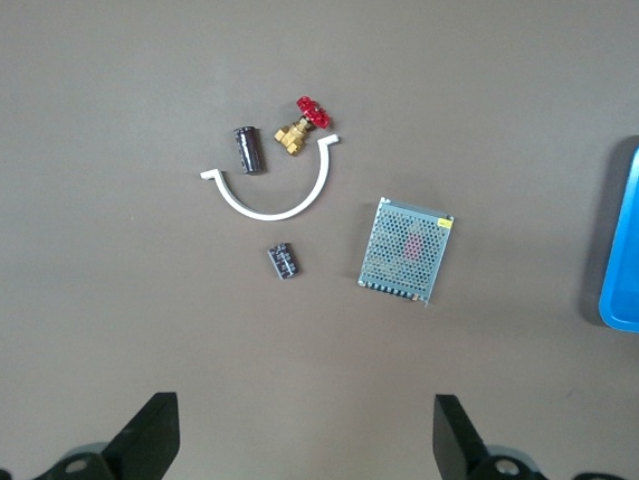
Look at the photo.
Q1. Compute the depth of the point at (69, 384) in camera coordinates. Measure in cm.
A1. The depth is 71.2 cm.

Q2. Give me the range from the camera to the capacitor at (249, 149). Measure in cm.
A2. It's 59.8 cm away.

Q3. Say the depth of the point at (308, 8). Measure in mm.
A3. 589 mm from the camera.

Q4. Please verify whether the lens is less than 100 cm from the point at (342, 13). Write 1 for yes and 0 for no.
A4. 1

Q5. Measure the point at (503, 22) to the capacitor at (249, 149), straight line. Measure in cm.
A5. About 37.3 cm.

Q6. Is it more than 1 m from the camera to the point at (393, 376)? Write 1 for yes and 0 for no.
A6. 0

